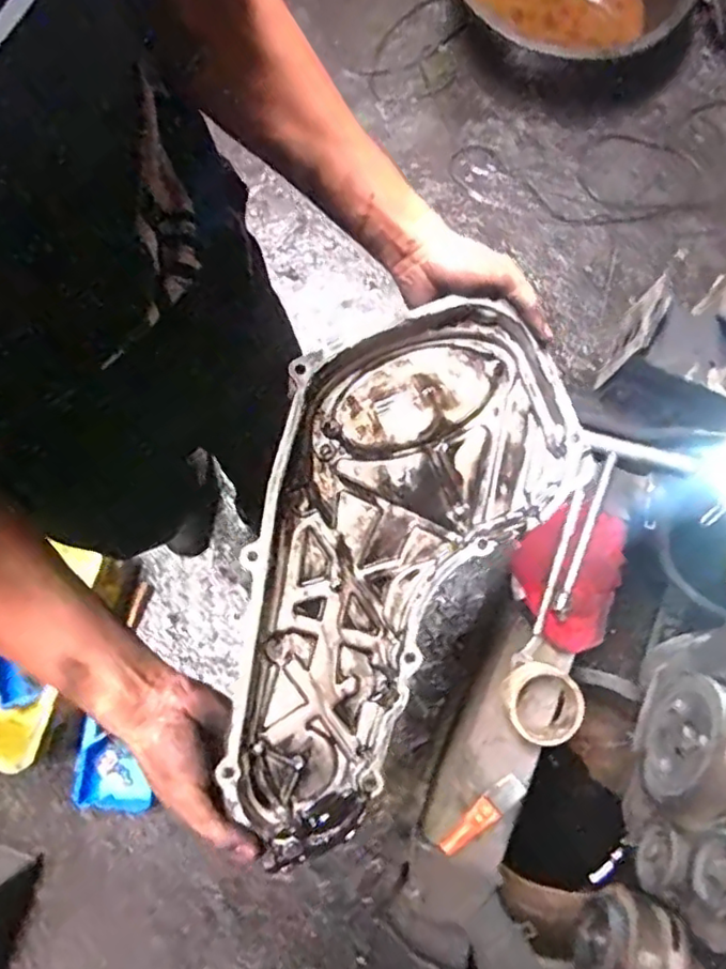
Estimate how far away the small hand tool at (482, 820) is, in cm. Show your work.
Edges: (442, 851), (520, 780)
Actual size parallel to the image plane: about 13.3 cm
Size in pixels = sqrt((520 - 442)^2 + (851 - 780)^2) = 105 px
Focal length: about 650 px
Distance from the camera = focal length * actual size / size in pixels = 650 * 13.3 / 105 = 82.3 cm
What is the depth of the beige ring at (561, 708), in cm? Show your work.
Edges: (543, 661), (543, 747)
Actual size parallel to the image plane: about 10.8 cm
Size in pixels = 747 - 661 = 86 px
Distance from the camera = focal length * actual size / size in pixels = 650 * 10.8 / 86 = 81.6 cm
